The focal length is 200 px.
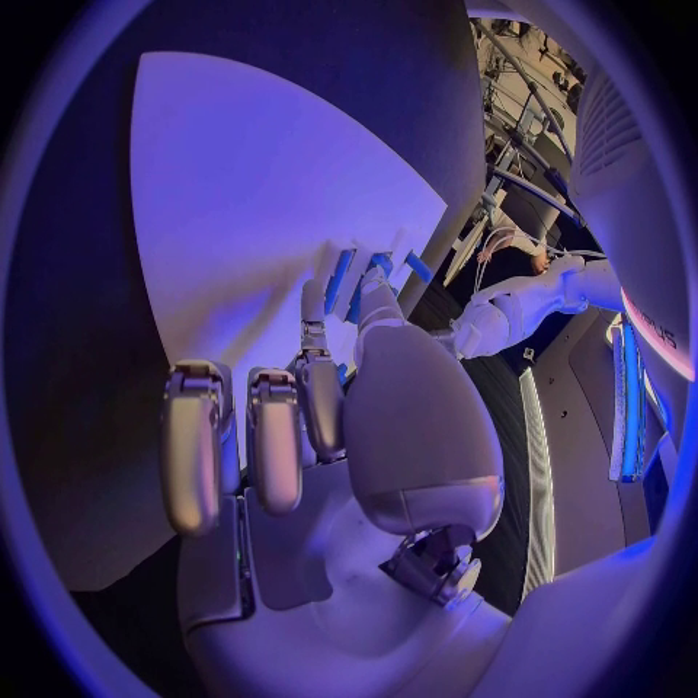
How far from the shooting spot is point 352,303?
18.0 cm

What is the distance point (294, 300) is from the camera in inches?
5.66

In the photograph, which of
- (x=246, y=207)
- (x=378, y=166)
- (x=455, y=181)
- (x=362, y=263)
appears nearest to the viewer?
(x=246, y=207)

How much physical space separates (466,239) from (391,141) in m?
1.729

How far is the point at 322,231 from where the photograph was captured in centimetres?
12.1

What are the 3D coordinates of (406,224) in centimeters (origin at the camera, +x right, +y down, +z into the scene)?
(7.4, -11.5, 20.6)

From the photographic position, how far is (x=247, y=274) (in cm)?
9.8

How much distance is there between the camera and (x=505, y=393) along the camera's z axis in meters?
1.890

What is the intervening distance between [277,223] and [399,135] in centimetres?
10.7

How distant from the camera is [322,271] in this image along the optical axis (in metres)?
0.144

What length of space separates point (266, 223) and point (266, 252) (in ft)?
0.047

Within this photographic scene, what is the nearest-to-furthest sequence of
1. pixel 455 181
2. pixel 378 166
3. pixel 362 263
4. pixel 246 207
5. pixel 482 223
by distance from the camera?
pixel 246 207, pixel 378 166, pixel 362 263, pixel 455 181, pixel 482 223

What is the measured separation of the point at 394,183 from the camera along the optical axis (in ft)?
0.469

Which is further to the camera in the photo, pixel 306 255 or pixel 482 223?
pixel 482 223

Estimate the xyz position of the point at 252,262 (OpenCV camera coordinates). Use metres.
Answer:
(-0.049, -0.037, 0.096)

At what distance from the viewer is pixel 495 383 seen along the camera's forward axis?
1857 millimetres

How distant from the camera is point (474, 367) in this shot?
1.775 metres

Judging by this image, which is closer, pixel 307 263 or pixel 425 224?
pixel 307 263

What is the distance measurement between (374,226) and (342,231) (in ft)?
0.137

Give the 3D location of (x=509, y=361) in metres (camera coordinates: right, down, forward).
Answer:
(2.439, 0.163, 2.262)

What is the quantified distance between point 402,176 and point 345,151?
7.7 centimetres

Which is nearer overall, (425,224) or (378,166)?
(378,166)

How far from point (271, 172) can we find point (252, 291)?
0.055 m
